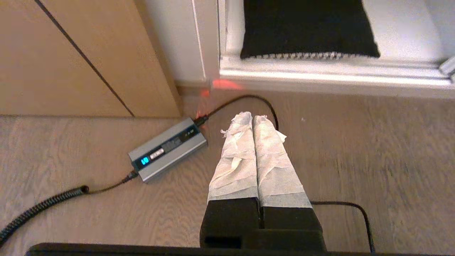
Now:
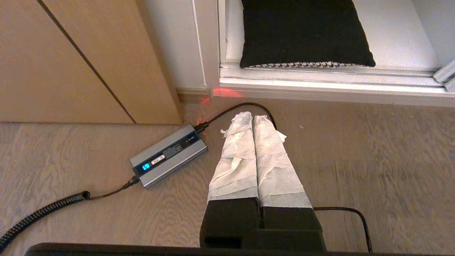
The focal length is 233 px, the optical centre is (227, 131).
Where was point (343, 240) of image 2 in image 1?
[344, 234]
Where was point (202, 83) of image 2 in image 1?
[202, 74]
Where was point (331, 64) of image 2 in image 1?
[334, 55]
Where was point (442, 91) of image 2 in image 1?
[448, 83]
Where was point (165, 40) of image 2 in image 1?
[162, 31]
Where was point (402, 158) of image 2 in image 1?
[405, 151]
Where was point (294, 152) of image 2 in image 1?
[296, 145]
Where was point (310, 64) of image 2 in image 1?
[312, 55]
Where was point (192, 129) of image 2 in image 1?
[192, 122]
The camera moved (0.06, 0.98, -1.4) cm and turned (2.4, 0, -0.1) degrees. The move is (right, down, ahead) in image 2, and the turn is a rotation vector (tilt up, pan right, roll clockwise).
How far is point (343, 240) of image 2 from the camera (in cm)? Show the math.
Same point in image 1: (344, 234)
Lens distortion: small
Corrected for the turn = (344, 234) rotated by (-2.4, 0, 0.1) degrees = (346, 246)
Parallax in y = 246 - 240 = 6 px, too small to triangulate
Estimated depth ≈ 65.3 cm
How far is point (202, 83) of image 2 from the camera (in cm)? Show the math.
Same point in image 1: (202, 74)
Lens distortion: small
Corrected for the turn = (202, 74) rotated by (-2.4, 0, 0.1) degrees = (202, 84)
Parallax in y = 84 - 83 = 1 px, too small to triangulate
Estimated depth ≈ 78.4 cm
